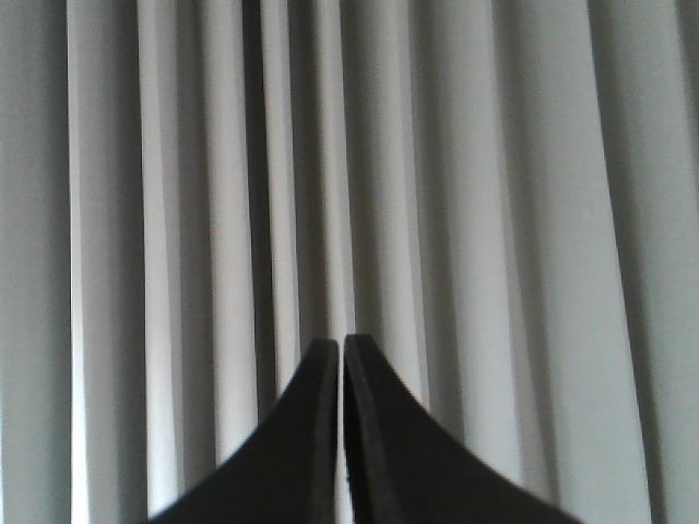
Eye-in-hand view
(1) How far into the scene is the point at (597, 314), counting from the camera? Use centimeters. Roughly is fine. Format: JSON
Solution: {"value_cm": 75}
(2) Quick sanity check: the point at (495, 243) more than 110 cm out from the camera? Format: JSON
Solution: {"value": false}
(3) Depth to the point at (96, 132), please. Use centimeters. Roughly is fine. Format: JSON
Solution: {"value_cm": 75}
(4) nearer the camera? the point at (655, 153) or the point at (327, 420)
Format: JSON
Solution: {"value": "point at (327, 420)"}
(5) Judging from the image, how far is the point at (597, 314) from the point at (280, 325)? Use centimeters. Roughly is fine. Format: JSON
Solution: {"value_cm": 44}
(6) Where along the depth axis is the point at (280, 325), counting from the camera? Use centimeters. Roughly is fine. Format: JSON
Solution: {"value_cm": 74}
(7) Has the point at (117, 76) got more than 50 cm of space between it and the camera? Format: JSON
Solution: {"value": true}
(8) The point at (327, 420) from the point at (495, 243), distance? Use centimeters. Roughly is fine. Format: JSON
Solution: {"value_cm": 70}
